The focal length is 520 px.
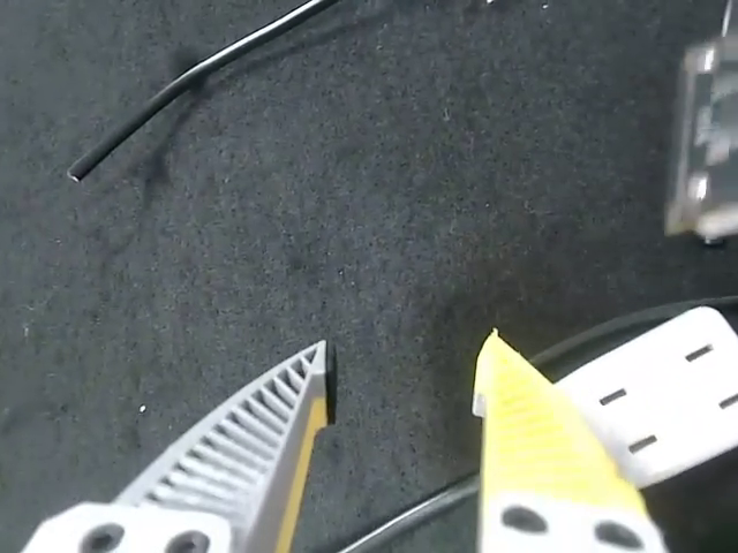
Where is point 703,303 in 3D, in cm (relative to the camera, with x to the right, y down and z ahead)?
(9.3, 0.9, 14.1)

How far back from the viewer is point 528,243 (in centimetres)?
15.7

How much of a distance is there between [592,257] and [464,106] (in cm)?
6.1

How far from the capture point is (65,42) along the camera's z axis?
218mm

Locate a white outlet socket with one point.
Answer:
[663,391]

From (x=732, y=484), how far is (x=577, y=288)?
6.3cm

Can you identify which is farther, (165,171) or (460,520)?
(165,171)

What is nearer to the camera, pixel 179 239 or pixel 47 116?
pixel 179 239

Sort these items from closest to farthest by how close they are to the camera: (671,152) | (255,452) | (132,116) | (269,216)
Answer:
(255,452), (671,152), (269,216), (132,116)

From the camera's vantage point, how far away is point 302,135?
0.182 m

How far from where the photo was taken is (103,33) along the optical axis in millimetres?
213

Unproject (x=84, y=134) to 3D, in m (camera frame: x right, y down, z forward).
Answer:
(-0.108, -0.054, 0.209)

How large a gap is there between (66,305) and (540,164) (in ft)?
0.583

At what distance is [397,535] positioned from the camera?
6.13 inches

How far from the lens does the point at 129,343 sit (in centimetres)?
19.1

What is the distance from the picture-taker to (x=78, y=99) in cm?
21.2

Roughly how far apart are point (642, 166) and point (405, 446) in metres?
0.107

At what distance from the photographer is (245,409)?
0.336 ft
